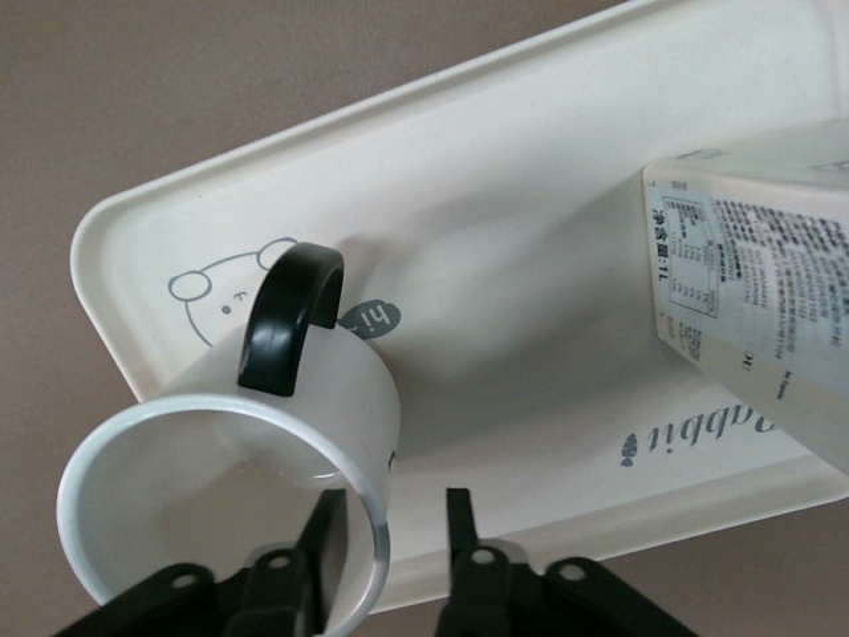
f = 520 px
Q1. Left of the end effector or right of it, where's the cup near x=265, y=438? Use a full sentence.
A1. For alignment with the cup near x=265, y=438, the direction of travel is left.

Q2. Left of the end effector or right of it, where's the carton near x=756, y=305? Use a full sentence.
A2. For alignment with the carton near x=756, y=305, the direction of travel is right.

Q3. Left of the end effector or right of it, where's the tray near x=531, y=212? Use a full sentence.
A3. For alignment with the tray near x=531, y=212, the direction of travel is right.

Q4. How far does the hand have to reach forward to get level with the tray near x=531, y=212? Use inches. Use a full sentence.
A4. For the fingertips to be even with the tray near x=531, y=212, the arm must advance 1.8 inches.

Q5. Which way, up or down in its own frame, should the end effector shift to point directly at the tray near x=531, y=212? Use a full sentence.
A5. For pointing at the tray near x=531, y=212, the required vertical shift in the gripper's frame is up.

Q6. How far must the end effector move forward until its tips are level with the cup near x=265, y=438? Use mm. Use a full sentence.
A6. Along where the gripper points, the separation between its tips and the cup near x=265, y=438 is 65 millimeters.

